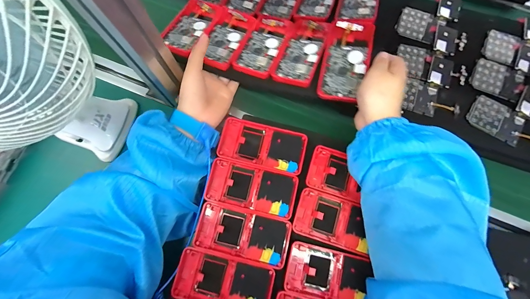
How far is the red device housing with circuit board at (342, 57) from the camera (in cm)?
35.6
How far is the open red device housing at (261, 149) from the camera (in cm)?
35.8
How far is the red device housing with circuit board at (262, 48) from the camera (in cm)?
40.2
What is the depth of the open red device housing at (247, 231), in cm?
32.7
